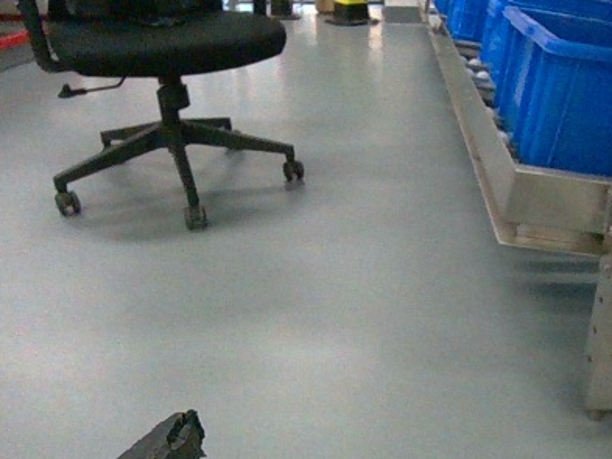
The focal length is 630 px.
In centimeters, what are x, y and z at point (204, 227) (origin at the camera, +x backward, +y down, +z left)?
(-157.1, -0.1, 24.2)

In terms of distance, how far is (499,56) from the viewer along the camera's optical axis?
124.2cm

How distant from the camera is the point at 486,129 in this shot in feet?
3.250

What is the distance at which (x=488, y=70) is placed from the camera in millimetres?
1349

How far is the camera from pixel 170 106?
1.687 meters

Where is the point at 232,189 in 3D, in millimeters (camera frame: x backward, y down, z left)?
(-1804, -110, 200)

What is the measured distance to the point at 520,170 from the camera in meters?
0.765

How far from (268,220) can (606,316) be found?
0.969m

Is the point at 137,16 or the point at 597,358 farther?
the point at 137,16

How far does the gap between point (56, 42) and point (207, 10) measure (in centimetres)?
51.3

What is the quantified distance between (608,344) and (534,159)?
271mm

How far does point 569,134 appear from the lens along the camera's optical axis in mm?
781

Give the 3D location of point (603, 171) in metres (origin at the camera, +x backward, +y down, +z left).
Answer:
(-0.797, -0.079, -0.395)

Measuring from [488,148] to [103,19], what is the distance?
1.196 m

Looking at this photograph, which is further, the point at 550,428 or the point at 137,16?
the point at 137,16

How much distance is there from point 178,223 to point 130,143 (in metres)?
0.286

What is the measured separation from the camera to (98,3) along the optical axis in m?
1.746

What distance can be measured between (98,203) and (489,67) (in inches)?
41.84

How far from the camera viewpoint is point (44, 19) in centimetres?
178.2

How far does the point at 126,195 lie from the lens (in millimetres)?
1788
